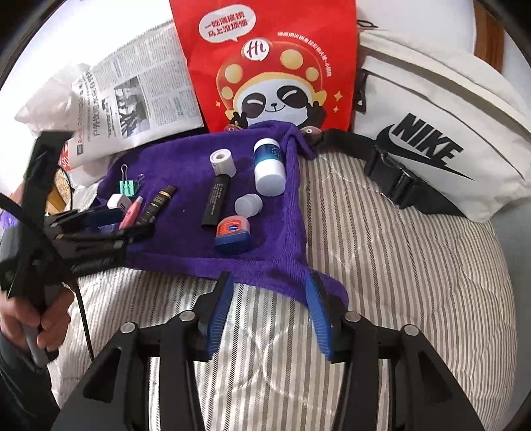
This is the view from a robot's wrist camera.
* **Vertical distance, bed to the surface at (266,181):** 32 millimetres
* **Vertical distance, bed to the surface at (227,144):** 25 millimetres
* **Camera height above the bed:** 182 millimetres
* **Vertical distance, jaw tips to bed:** 56 millimetres
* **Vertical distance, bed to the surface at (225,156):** 36 millimetres
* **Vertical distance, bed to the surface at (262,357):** 0 millimetres
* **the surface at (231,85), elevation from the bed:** 106 millimetres
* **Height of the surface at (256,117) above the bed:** 53 millimetres
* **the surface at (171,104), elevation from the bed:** 97 millimetres
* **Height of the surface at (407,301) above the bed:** 0 millimetres
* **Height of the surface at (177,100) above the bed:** 101 millimetres
